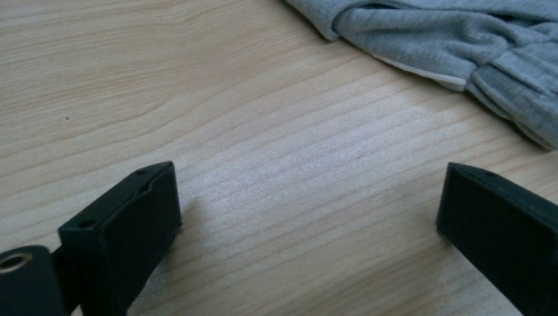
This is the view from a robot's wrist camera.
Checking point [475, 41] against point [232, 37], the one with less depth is point [475, 41].
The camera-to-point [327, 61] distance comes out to 0.133 m.
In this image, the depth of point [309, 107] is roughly 0.121 m.
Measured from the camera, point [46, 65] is 0.133 m away.
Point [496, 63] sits 0.115 m from the camera.
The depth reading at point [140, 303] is 0.087 m.
